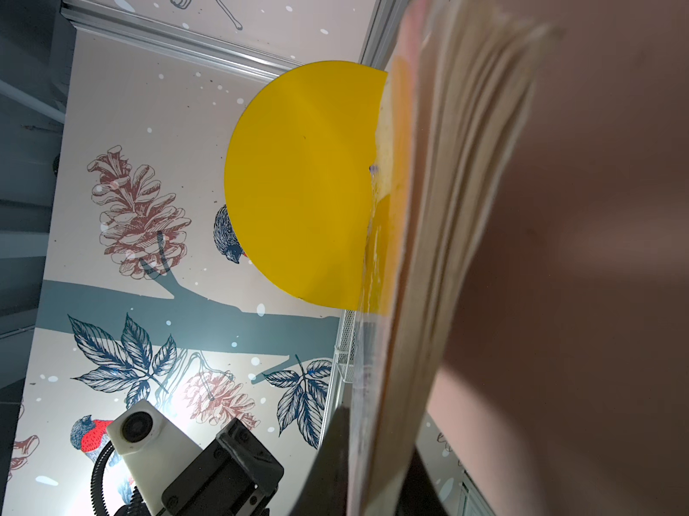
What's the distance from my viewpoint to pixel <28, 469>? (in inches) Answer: I'd say 23.4 inches.
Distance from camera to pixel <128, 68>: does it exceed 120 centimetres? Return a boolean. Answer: False
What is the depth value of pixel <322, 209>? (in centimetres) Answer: Roughly 25.4 centimetres from the viewpoint.
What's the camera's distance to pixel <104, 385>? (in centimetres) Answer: The camera is 60.6 centimetres from pixel <104, 385>.
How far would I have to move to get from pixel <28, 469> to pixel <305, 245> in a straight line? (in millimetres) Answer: Just about 749 millimetres.
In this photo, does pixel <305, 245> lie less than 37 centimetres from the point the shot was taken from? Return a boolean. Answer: True
